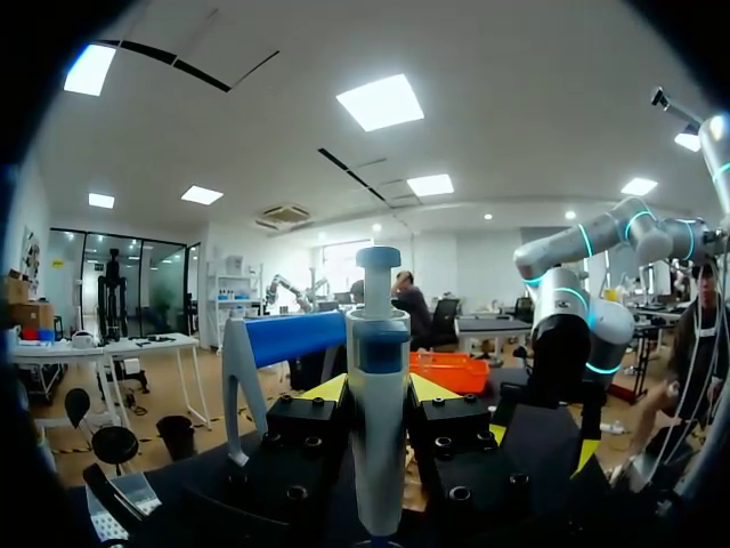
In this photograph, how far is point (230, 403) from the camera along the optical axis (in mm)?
287

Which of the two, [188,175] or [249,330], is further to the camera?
[188,175]

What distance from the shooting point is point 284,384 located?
2599mm

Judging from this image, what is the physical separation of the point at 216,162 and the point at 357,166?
5.877 ft

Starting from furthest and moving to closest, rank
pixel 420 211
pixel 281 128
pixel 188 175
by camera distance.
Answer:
pixel 420 211 > pixel 188 175 > pixel 281 128

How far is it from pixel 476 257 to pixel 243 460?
18.170 ft

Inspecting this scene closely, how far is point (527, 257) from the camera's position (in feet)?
1.96

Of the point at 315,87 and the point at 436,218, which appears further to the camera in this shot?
the point at 436,218

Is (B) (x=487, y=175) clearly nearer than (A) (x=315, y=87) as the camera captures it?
No

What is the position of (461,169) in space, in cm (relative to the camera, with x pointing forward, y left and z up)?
(278.7, -110.8, 152.8)

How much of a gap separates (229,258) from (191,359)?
2144 millimetres

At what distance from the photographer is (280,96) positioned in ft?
4.64

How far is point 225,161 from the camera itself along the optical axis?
218.5 cm

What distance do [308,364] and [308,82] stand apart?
2117 millimetres

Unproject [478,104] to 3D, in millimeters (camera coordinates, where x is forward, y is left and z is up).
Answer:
(1540, -888, 1589)

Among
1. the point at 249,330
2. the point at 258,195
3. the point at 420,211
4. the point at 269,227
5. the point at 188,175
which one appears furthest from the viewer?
the point at 269,227

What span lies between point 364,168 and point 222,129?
1.79 m

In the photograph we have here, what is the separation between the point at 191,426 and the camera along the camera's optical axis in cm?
98.7

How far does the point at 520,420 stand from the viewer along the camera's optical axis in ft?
1.41

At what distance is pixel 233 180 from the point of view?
268.5cm

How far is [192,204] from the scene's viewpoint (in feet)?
10.17

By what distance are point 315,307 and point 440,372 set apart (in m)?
2.69

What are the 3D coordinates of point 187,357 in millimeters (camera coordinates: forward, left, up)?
(3032, 3196, -1215)
